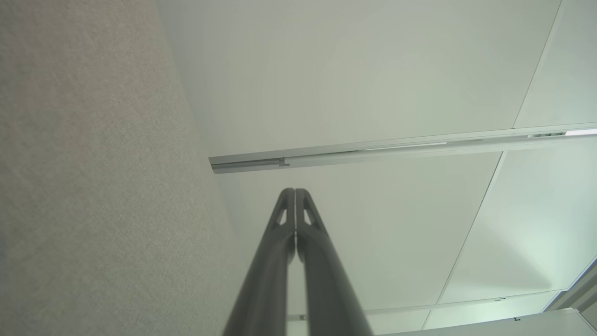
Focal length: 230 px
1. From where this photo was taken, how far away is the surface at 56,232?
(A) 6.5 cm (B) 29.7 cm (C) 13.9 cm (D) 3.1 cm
C
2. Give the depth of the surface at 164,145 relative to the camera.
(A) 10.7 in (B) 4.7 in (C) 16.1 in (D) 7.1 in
A
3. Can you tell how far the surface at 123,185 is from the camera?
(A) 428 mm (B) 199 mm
B
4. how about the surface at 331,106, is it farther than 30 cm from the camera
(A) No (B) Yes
B
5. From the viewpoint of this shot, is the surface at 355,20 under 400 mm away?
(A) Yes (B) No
B
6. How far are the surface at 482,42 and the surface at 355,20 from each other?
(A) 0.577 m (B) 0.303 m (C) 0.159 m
B
